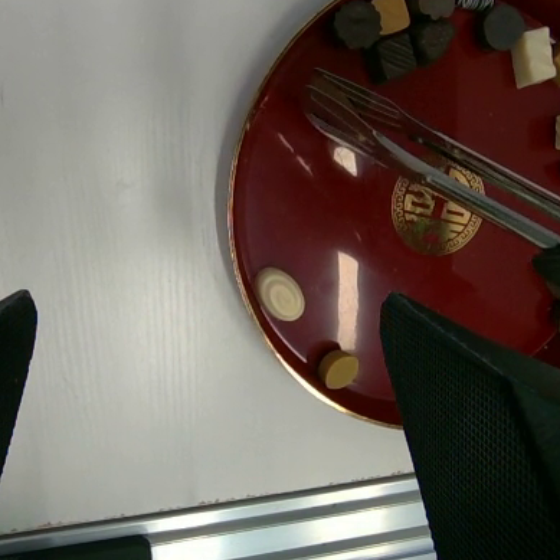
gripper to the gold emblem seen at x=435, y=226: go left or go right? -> For the gold emblem seen at x=435, y=226, it's right.
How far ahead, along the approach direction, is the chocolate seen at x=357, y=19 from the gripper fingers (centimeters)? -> It's 23 centimeters.
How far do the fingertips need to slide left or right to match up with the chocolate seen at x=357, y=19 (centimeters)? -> From here, 9 centimeters to the right.
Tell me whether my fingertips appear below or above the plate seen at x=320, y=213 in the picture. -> The fingertips appear below the plate seen at x=320, y=213 in the picture.
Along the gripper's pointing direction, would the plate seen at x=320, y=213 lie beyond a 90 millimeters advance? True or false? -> true
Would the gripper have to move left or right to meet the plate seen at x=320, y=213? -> Right, as far as I can tell.
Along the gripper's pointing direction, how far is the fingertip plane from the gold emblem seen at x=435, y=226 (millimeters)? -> Approx. 168 millimeters.
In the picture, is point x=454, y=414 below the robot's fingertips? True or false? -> True.
